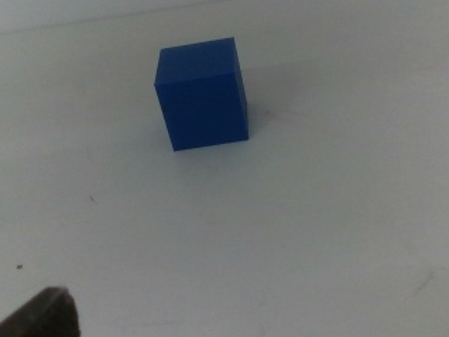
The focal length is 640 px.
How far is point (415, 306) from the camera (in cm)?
28.6
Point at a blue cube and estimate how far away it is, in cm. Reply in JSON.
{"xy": [201, 92], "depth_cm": 39.8}
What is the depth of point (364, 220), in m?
0.34
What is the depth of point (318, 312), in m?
0.29
